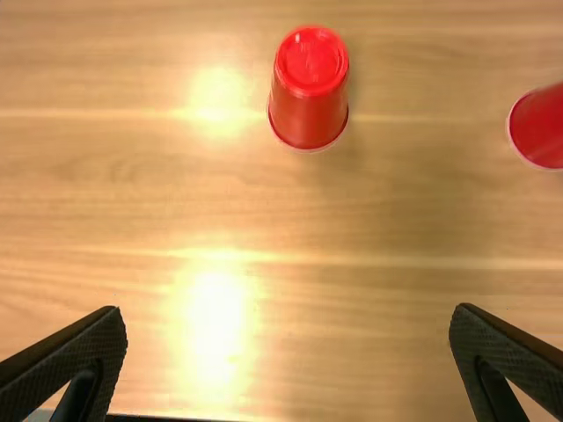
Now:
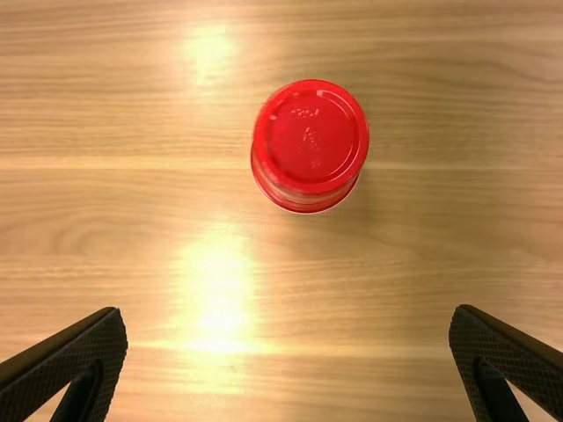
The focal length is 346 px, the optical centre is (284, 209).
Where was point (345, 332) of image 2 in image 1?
[338, 244]
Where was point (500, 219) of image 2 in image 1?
[455, 156]
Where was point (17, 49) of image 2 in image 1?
[103, 35]
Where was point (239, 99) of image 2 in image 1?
[260, 69]
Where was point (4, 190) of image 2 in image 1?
[81, 133]
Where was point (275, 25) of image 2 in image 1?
[287, 20]
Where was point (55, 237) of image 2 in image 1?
[115, 168]
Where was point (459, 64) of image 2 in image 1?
[418, 47]
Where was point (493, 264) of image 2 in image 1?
[452, 191]
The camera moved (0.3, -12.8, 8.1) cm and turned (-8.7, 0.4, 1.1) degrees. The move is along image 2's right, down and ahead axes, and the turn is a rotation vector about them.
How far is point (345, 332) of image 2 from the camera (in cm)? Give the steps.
Match in image 1: (338, 244)
Lens distortion: small
With the camera's turn undone = (338, 244) rotated by (8.7, -0.4, -1.1) degrees = (335, 190)
Disparity in y = 190 - 332 = -142 px
Pixels from centre = 190 - 209 = -19 px
Depth = (focal length * move down - pixels from centre * move ahead) / disparity = (346 * (-12.8) - (-19) * 8.1) / (-142) = (-4428.8 - (-153.9)) / (-142) = -4274.9 / (-142) = 30.1 cm
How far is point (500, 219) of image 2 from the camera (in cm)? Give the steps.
Match in image 1: (455, 156)
Lens distortion: small
With the camera's turn undone = (455, 156) rotated by (8.7, -0.4, -1.1) degrees = (457, 97)
Disparity in y = 97 - 219 = -122 px
Pixels from centre = 97 - 209 = -112 px
Depth = (focal length * move down - pixels from centre * move ahead) / disparity = (346 * (-12.8) - (-112) * 8.1) / (-122) = (-4428.8 - (-907.2)) / (-122) = -3521.6 / (-122) = 28.9 cm
